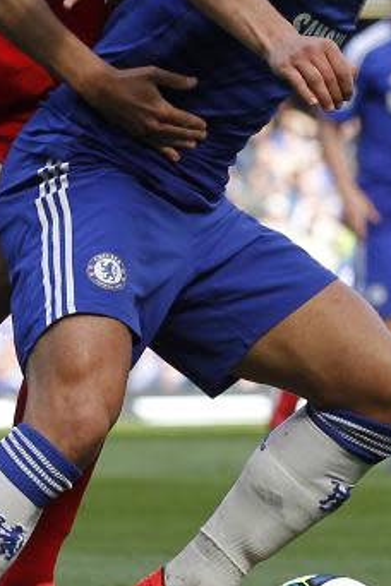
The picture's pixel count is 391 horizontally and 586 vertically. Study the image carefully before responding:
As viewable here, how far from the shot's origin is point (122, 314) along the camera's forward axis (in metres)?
9.66

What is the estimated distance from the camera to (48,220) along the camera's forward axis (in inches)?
391

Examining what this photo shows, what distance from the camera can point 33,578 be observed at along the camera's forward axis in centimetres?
1137

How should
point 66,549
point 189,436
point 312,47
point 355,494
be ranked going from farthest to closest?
1. point 189,436
2. point 355,494
3. point 66,549
4. point 312,47

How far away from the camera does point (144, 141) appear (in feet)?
33.3

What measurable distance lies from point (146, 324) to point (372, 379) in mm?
574

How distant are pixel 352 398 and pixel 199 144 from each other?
0.64 metres

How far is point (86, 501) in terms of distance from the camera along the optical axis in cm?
2369

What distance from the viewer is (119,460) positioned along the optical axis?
98.4ft

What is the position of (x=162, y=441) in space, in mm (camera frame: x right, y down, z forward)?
(-237, 1052, 33890)

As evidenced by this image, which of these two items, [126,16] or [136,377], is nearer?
[126,16]

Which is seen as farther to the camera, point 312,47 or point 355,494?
point 355,494

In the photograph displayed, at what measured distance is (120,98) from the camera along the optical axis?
9991 mm

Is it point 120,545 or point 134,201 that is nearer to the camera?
point 134,201

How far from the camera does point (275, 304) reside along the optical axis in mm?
10335

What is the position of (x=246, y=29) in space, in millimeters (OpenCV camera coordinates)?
(97, -504, 9123)

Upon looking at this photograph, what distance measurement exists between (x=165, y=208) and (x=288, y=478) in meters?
0.73

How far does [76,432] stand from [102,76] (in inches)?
36.9

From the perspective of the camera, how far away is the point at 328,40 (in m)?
9.17

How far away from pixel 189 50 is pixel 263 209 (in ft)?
109

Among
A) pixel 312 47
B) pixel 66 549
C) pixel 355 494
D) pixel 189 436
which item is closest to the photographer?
pixel 312 47

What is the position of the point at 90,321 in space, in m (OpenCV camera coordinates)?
(-0.21, 0.06, 9.55)

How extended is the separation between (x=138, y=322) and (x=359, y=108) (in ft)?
56.3
